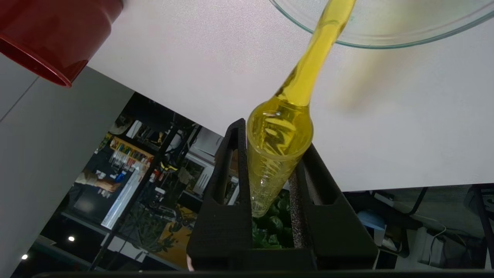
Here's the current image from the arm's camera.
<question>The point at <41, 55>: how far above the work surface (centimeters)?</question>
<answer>8.7</answer>
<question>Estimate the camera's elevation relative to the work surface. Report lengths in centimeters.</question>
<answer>12.6</answer>
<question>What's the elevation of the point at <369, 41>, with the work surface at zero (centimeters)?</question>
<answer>4.0</answer>
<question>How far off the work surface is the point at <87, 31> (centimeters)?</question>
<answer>4.9</answer>
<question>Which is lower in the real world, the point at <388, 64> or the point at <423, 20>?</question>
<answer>point at <388, 64></answer>
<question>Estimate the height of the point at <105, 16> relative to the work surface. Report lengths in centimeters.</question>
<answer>2.7</answer>
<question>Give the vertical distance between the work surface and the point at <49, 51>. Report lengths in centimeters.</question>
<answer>8.2</answer>
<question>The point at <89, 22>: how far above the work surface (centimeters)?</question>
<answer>4.3</answer>
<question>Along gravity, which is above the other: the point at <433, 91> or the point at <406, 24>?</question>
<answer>point at <406, 24></answer>
